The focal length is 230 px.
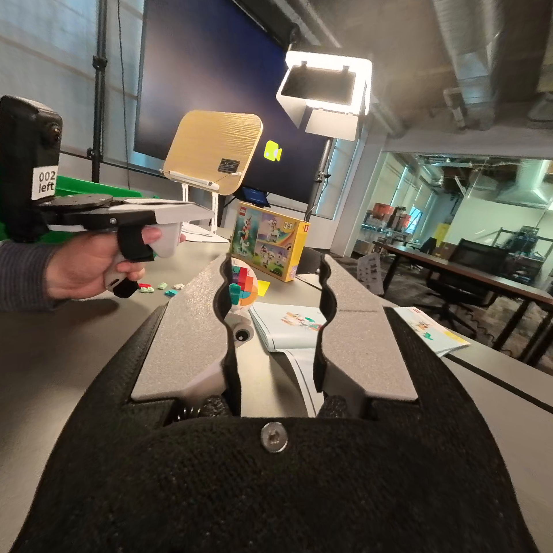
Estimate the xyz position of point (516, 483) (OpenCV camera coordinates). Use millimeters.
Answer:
(201, 173, 195)

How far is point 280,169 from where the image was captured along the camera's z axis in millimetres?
2033

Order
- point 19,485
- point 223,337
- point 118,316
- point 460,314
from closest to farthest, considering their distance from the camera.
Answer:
point 223,337 → point 19,485 → point 118,316 → point 460,314

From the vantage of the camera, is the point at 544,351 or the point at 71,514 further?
the point at 544,351

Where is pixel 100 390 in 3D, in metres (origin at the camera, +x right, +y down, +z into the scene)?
(-0.048, 0.031, 0.063)

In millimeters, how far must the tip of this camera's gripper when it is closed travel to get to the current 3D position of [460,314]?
3542

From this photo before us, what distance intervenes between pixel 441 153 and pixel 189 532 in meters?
5.615

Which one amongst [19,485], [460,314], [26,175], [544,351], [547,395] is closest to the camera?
[19,485]

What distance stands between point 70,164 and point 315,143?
2.343 metres

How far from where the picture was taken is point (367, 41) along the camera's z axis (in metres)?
3.117

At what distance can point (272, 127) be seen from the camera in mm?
1832

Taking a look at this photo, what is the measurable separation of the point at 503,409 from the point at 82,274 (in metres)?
0.509

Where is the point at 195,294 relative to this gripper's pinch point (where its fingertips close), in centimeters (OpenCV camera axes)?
(-3.4, 2.1, -5.4)

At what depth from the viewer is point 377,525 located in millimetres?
39

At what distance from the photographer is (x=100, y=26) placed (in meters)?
0.776

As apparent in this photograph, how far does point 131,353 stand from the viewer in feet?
0.242

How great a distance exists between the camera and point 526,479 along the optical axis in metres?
0.201

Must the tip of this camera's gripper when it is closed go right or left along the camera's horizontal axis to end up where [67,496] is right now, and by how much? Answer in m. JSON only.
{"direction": "left", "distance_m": 0.040}

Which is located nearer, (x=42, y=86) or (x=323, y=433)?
(x=323, y=433)

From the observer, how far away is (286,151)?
200.6 centimetres

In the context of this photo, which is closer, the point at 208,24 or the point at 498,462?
the point at 498,462

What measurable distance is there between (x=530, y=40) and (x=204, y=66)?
3728mm

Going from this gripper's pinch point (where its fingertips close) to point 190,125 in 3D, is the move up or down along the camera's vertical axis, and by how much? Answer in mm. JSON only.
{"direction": "up", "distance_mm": 482}

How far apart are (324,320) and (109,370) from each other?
14.05 inches

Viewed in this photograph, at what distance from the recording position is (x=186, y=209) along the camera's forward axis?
0.832ft

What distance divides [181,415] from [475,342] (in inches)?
24.07

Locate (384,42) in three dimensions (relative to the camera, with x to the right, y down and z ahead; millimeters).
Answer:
(1428, -3087, 3064)
